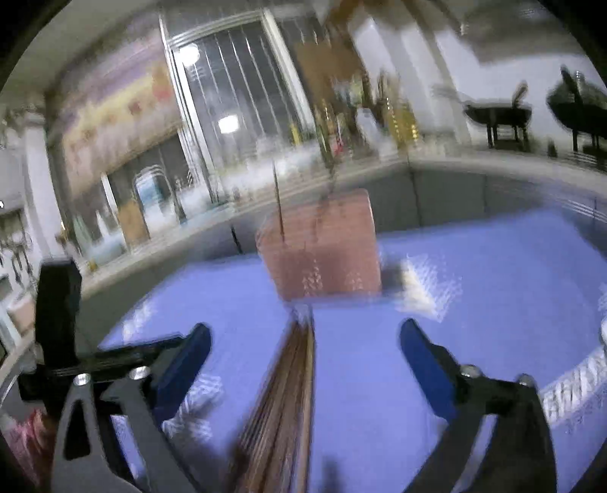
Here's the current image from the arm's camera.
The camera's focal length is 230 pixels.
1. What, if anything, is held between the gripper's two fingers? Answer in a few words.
Nothing, it's empty
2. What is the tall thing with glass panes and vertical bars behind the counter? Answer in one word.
Window
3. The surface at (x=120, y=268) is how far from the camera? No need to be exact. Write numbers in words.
Seventy-six centimetres
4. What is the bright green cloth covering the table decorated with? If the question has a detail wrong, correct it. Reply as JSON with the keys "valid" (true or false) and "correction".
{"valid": false, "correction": "The cloth is blue, not green, and it has white patterns on it."}
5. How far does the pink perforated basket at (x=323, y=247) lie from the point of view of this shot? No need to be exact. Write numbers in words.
Thirty centimetres
